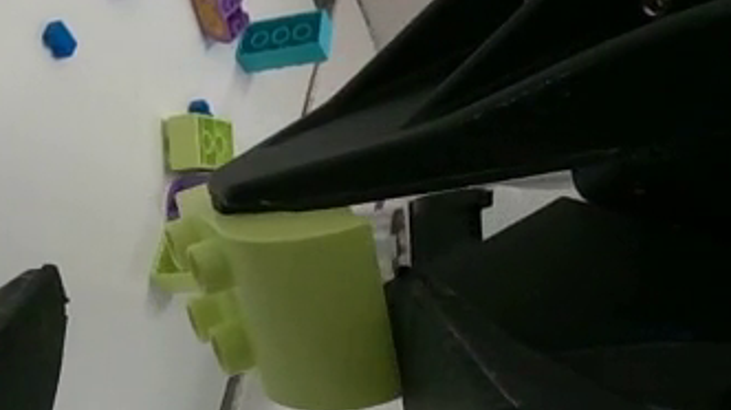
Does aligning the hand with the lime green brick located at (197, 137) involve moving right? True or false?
false
